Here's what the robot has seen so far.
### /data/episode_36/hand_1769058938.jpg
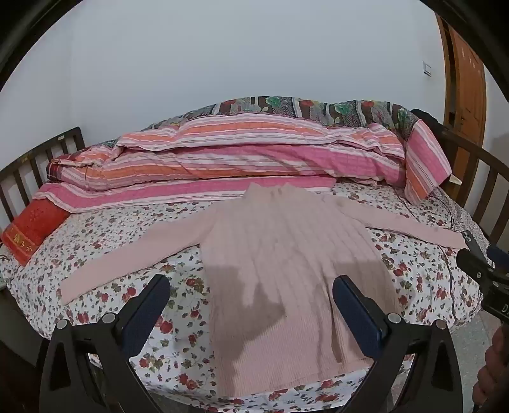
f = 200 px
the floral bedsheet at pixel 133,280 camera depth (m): 0.315
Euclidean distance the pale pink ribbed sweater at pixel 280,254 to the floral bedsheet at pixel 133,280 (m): 0.289
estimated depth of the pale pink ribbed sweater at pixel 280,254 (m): 0.364
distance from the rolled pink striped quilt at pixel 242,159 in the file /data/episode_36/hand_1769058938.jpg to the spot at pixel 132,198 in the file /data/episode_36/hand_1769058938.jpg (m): 0.393
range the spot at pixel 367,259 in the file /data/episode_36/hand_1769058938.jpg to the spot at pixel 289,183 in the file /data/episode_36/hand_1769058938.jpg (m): 0.352
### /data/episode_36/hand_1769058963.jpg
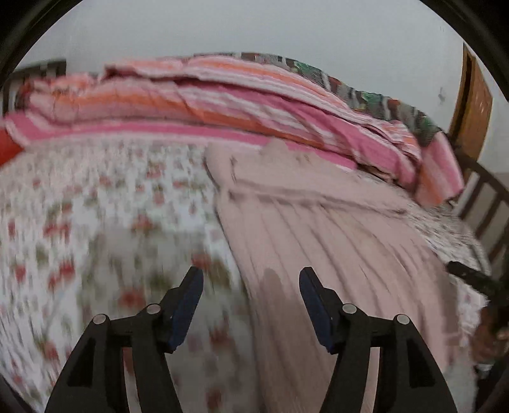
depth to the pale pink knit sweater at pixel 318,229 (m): 0.216
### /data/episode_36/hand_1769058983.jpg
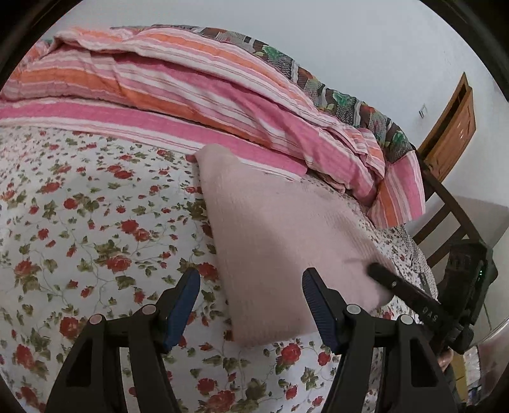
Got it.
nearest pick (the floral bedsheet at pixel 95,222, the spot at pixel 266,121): floral bedsheet at pixel 95,222
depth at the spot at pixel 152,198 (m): 0.210
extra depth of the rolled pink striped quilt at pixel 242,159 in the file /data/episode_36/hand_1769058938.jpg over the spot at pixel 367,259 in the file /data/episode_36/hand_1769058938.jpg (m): 0.258
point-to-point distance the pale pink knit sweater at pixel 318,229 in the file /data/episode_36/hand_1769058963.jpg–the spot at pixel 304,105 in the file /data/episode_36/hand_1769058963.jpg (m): 0.361
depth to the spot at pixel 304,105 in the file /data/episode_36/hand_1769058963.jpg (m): 0.413
